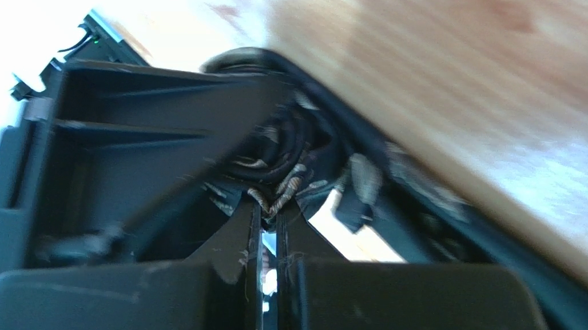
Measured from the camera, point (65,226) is 4.3 in away.
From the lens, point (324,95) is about 5.0 in away.
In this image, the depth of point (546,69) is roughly 2.5 in.
